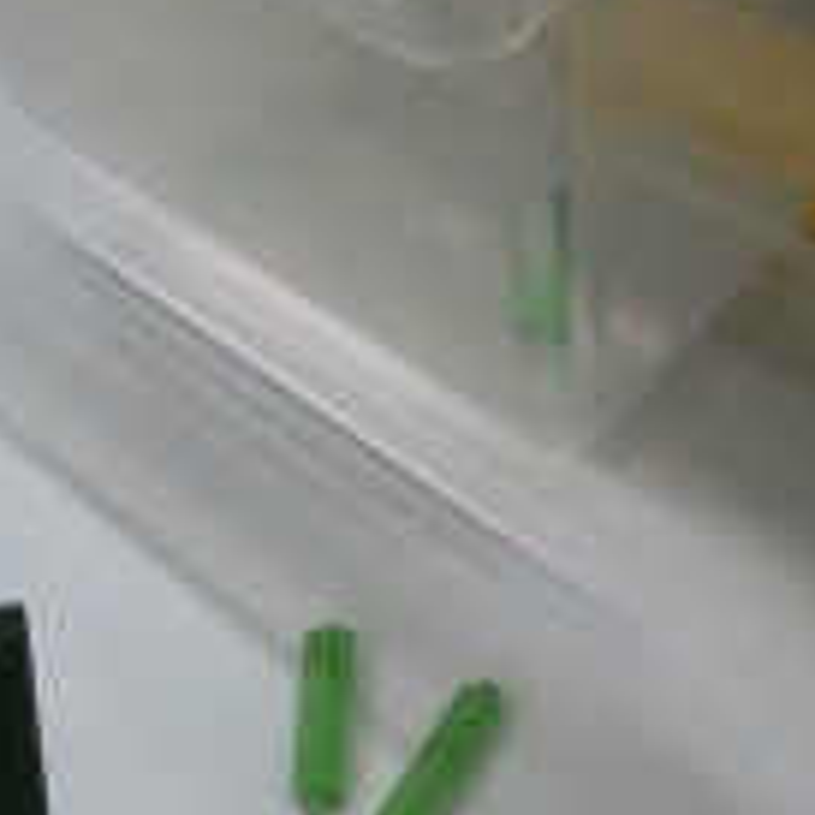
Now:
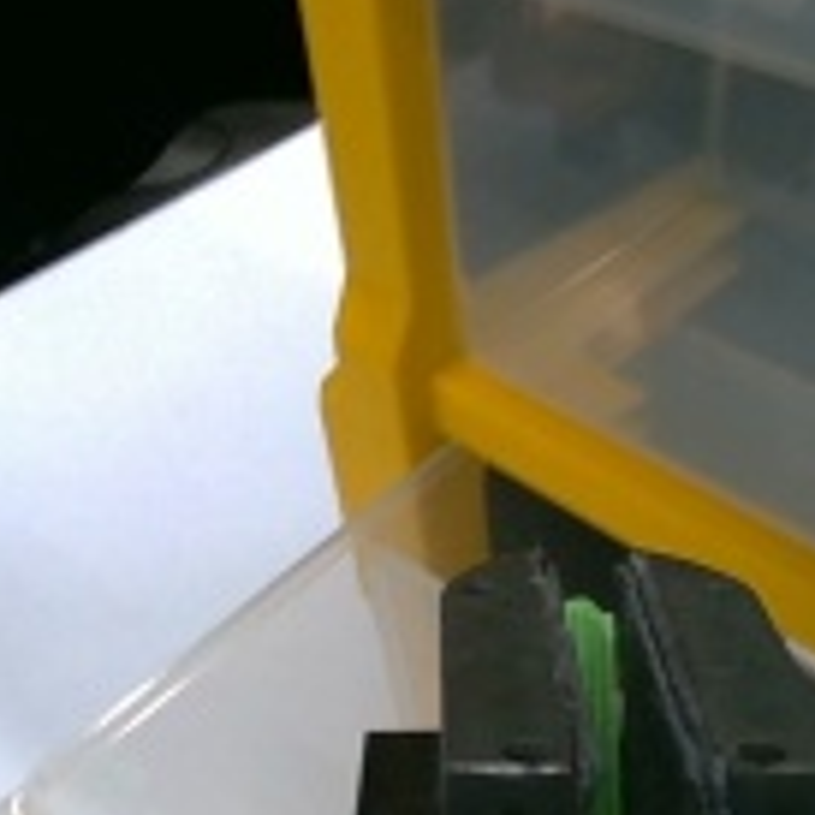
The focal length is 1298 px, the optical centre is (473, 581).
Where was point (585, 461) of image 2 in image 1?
out of view
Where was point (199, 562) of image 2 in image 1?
out of view
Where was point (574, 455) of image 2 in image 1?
out of view
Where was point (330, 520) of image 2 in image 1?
out of view
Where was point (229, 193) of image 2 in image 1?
out of view
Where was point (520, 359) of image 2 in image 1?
out of view
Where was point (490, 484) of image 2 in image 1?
out of view
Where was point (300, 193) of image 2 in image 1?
out of view
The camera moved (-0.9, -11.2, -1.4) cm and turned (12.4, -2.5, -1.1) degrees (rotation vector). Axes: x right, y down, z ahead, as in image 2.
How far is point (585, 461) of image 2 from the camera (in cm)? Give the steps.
Match in image 1: out of view, so can't triangulate
Depth ≈ 18.9 cm
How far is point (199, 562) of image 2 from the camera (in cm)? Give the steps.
Match in image 1: out of view, so can't triangulate
Depth ≈ 35.2 cm
